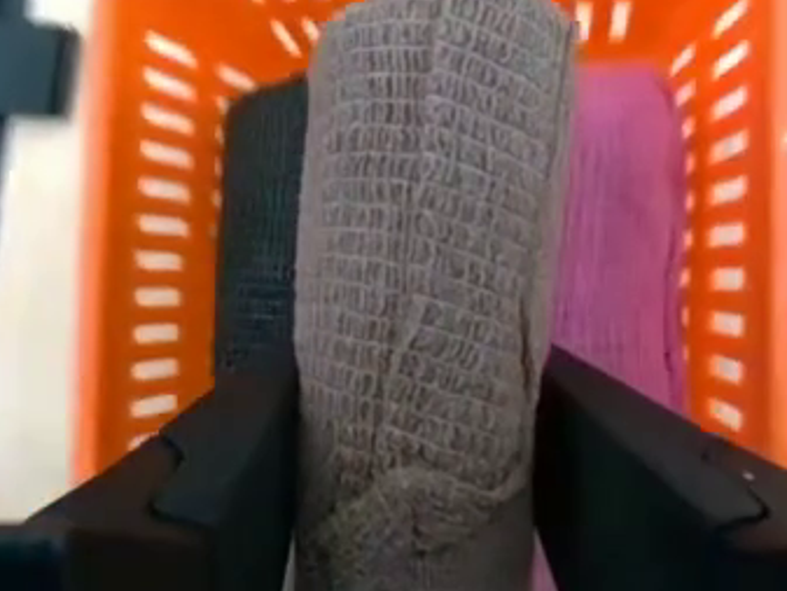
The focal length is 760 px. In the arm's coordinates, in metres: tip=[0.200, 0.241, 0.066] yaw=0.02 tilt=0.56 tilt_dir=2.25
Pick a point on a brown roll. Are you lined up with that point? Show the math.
Brown roll: pixel (426, 260)
Going straight down, the gripper lands at: (401, 370)
Error right in the picture ≈ 0.010 m
Error up in the picture ≈ 0.014 m
Picture right, in the arm's axes = (cos(yaw), sin(yaw)) = (cos(0.02), sin(0.02)) = (1.000, 0.020)
Picture up, in the arm's axes = (-sin(yaw), cos(yaw)) = (-0.020, 1.000)
Move = error right × picture right + error up × picture up = 0.010 × (1.000, 0.020) + 0.014 × (-0.020, 1.000) = (0.010, 0.014) m
Target = tip + move = (0.200, 0.241) + (0.010, 0.014) = (0.210, 0.255) m
Length of the move = √(0.010² + 0.014²) = 0.017 m
Lined up (within 0.02 m)? 0.017 < 0.02, so yes
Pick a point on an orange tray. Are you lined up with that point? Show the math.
Orange tray: pixel (748, 167)
Going straight down, the gripper lands at: (401, 370)
Error right in the picture ≈ 0.049 m
Error up in the picture ≈ 0.029 m
Picture right, in the arm's axes = (cos(yaw), sin(yaw)) = (cos(0.02), sin(0.02)) = (1.000, 0.020)
Picture up, in the arm's axes = (-sin(yaw), cos(yaw)) = (-0.020, 1.000)
Move = error right × picture right + error up × picture up = 0.049 × (1.000, 0.020) + 0.029 × (-0.020, 1.000) = (0.048, 0.030) m
Target = tip + move = (0.200, 0.241) + (0.048, 0.030) = (0.248, 0.271) m
Length of the move = √(0.048² + 0.030²) = 0.057 m
Lined up (within 0.02 m)? 0.057 ≥ 0.02, so no
